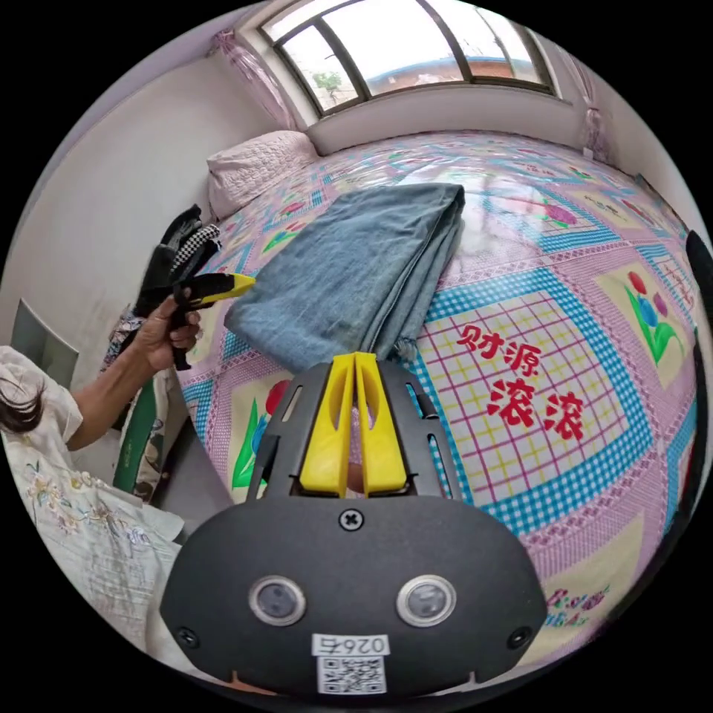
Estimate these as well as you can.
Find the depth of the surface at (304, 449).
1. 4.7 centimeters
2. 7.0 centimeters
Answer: 2.
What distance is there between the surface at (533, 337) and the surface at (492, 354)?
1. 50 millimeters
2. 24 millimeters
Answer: 1.
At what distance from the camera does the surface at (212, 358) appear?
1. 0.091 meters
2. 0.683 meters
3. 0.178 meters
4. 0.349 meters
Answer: 4.
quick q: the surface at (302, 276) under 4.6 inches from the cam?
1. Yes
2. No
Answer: 2.
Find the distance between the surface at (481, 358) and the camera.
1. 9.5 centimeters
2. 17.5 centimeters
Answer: 2.
